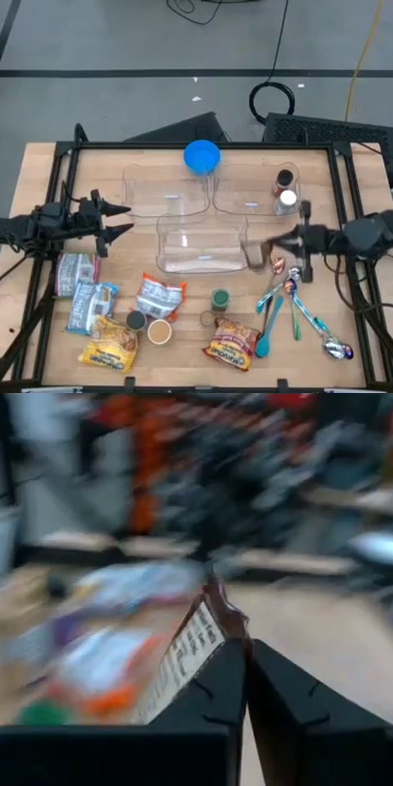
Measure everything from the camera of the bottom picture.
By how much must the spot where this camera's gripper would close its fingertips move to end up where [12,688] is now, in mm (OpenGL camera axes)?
(-221, -92, -295)

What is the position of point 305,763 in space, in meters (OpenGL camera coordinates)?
(0.018, -0.028, -0.057)

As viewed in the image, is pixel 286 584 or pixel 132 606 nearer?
pixel 132 606

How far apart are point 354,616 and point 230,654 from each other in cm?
65.3

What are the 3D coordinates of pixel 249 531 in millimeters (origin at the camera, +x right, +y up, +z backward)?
(80, 86, -531)

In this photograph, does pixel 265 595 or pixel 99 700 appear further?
pixel 265 595

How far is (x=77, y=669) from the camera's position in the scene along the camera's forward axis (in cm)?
40.3

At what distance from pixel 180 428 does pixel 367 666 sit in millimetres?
1878

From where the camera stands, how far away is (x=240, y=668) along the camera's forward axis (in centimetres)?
8.2

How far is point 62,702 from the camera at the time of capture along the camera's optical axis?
1.343 feet

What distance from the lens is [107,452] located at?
8.764 ft

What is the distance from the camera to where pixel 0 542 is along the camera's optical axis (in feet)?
2.08

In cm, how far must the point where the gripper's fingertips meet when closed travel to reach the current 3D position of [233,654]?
1.8

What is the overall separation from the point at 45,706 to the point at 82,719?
0.152ft

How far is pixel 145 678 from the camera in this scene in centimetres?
46.1

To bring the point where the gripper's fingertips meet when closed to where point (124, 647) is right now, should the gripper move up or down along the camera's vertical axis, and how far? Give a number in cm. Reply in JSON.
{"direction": "down", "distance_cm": 5.2}

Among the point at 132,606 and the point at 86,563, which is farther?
the point at 86,563

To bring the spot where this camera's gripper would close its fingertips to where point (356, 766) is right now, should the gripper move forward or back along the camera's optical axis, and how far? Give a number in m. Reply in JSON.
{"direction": "back", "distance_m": 0.068}

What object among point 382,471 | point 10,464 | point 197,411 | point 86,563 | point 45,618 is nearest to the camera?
point 45,618

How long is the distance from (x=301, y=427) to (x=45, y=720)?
6.930 ft

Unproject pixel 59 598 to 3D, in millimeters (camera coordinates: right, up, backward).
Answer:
(-165, -11, -432)

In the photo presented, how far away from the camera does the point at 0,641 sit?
14.65 inches

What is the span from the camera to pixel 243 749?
0.38 meters

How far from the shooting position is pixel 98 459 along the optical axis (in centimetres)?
277.1

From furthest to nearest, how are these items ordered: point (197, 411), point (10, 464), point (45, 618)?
point (197, 411), point (10, 464), point (45, 618)

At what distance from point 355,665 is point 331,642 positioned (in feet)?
0.19
